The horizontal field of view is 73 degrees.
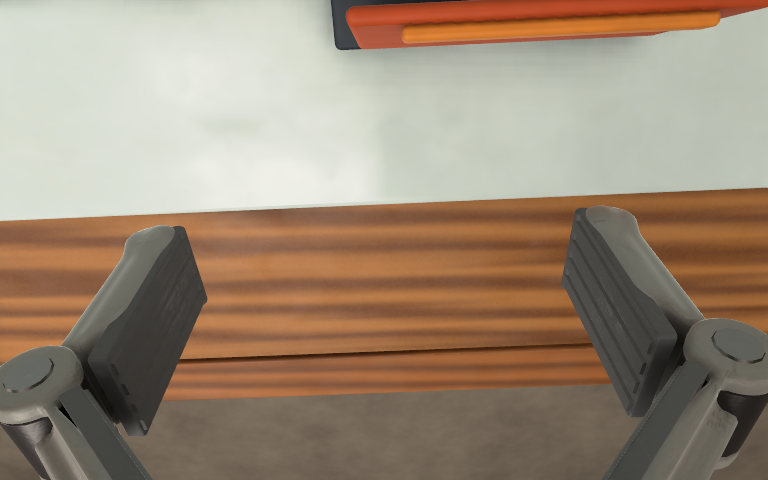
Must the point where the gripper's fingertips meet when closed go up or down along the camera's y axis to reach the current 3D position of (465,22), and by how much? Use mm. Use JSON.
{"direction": "up", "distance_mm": 72}

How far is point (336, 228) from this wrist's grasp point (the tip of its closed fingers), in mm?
235

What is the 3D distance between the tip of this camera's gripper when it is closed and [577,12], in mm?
98

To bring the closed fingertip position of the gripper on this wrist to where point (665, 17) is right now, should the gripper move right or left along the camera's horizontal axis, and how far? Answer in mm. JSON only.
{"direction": "right", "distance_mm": 88}

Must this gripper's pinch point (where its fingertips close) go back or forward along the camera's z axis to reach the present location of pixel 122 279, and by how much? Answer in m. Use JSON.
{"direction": "back", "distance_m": 0.025}

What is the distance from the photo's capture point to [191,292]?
131 mm

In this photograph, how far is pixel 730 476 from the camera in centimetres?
209.2

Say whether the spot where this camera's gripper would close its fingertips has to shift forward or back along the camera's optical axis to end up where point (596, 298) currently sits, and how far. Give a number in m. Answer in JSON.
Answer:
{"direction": "back", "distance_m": 0.018}

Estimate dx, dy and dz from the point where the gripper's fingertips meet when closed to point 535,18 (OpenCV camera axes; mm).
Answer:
(48, -73, 27)

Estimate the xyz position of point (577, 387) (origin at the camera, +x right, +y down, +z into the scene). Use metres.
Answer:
(0.656, 0.500, 1.763)

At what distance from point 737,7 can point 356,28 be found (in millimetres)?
119

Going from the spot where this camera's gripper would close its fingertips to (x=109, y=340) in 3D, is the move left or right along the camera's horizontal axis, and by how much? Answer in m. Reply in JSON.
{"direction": "left", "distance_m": 0.051}

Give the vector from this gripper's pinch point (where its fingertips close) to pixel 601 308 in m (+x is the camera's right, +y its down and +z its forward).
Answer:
(0.049, 0.012, -0.020)

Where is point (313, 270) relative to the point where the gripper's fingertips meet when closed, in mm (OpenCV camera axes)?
(-52, 19, 254)

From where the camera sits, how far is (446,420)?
1859 mm

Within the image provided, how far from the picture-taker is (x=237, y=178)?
31.4 centimetres

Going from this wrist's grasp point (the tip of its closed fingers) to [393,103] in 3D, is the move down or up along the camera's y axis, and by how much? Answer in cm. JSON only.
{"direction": "up", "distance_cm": 7.9}

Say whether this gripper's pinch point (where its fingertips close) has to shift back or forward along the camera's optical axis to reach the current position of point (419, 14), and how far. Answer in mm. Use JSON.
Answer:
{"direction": "forward", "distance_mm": 24}
